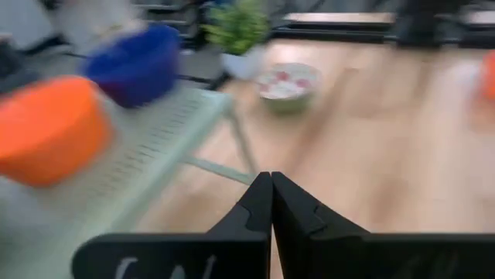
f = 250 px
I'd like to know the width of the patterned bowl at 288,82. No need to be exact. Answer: 11 cm
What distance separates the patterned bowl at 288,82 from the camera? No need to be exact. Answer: 50 cm
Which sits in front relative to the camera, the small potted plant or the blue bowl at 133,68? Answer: The blue bowl
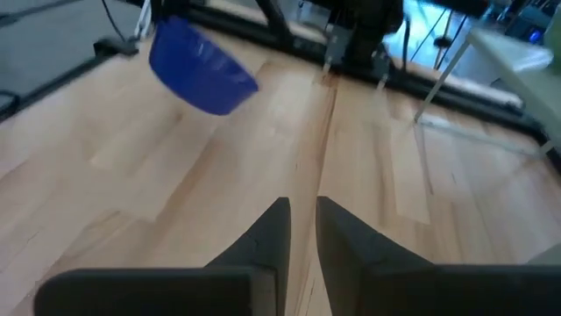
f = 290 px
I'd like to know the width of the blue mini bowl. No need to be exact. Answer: 5 cm
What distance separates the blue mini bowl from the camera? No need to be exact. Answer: 24 cm
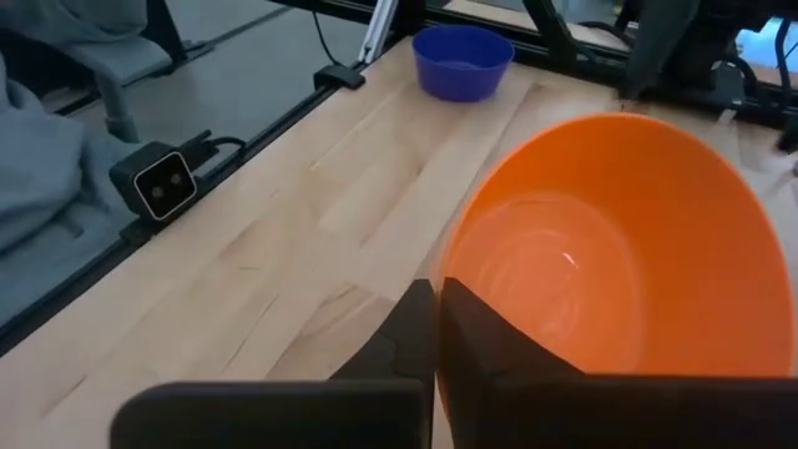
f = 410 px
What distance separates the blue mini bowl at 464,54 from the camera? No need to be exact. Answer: 52 cm
